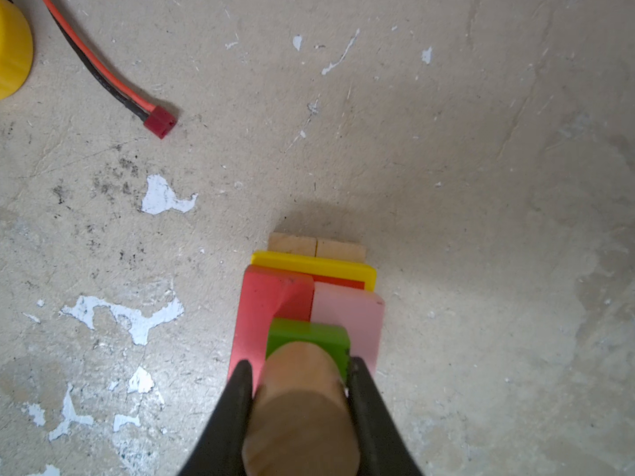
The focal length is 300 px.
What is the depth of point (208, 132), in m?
0.168
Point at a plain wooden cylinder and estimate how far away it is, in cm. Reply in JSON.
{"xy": [300, 408], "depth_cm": 6.9}
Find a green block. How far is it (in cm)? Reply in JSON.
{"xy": [307, 335], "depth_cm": 10.7}
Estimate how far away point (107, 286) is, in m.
0.169
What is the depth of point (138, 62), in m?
0.169
